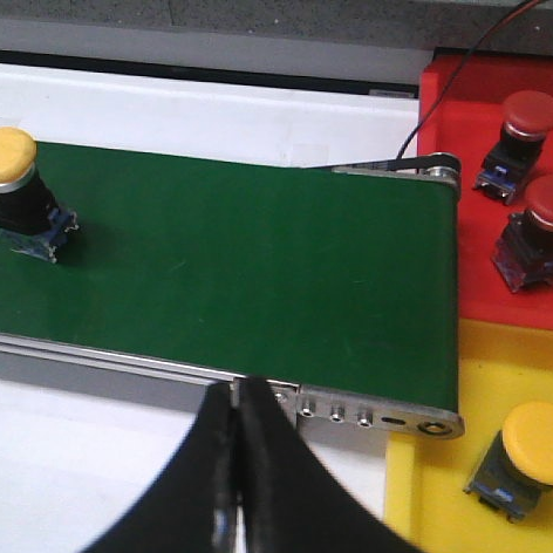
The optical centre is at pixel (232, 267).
Q: What move, in cm along the camera axes (x right, y down, z forward), would bring the gripper's fingertips exactly to the red button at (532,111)?
A: (19.1, -13.3, 26.1)
